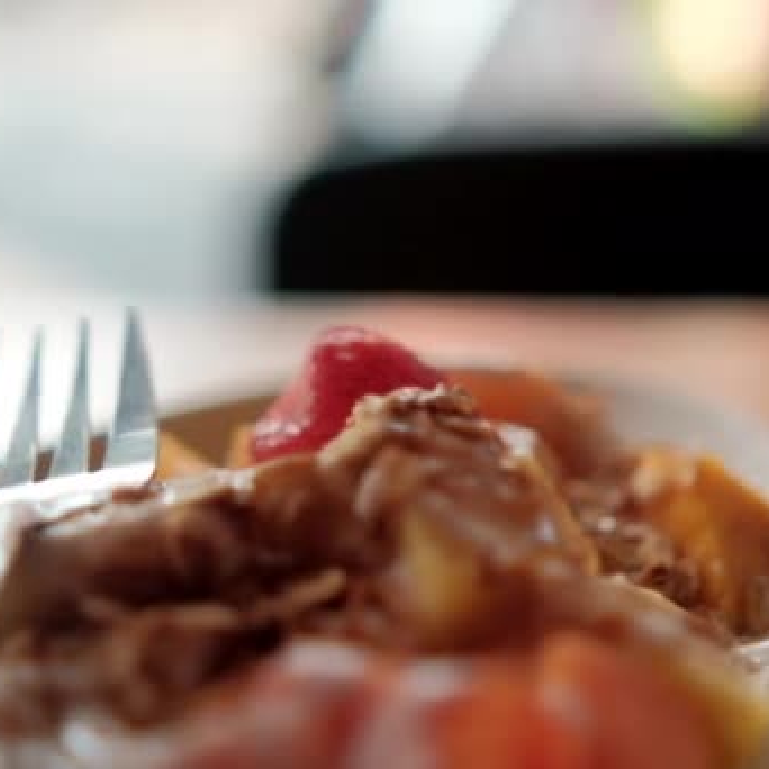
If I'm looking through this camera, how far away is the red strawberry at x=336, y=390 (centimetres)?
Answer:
Around 32.1 cm
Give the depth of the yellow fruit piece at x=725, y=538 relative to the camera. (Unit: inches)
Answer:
Around 12.6 in
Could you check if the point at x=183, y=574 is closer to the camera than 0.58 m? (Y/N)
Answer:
Y
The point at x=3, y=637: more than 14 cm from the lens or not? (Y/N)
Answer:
Y
